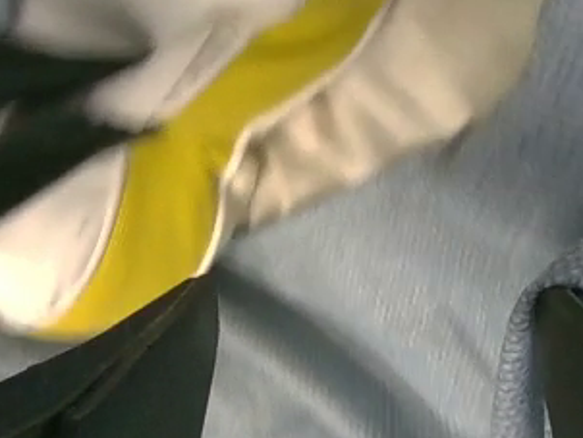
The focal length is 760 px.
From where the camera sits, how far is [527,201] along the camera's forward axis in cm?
19.7

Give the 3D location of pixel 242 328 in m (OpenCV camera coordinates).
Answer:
(-0.018, 0.042, 0.296)

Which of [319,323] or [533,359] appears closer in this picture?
[533,359]

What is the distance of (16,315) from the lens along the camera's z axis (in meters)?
0.24

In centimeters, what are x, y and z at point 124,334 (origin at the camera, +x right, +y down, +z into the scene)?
(-2.4, 1.7, 11.6)

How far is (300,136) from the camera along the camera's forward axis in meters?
0.24

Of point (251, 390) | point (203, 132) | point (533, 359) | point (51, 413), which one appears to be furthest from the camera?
point (251, 390)

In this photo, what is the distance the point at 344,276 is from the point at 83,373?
16.2cm

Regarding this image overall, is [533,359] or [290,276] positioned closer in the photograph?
[533,359]

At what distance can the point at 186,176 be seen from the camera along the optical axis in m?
0.23

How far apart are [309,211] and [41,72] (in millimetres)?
100

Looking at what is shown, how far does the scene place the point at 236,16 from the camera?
0.17 meters

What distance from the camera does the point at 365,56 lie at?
0.700 ft

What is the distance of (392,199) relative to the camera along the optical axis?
0.23 meters

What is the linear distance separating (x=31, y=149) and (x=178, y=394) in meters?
0.09

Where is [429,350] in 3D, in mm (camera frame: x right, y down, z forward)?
(45, 42, 243)

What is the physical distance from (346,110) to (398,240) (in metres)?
0.04

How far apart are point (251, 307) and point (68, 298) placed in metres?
0.08

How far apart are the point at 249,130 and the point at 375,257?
0.184ft

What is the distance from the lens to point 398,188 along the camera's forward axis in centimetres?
22.8

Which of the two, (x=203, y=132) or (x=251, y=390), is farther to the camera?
(x=251, y=390)

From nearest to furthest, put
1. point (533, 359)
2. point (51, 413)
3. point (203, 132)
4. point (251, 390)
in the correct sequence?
point (51, 413)
point (533, 359)
point (203, 132)
point (251, 390)

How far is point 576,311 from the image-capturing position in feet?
0.39
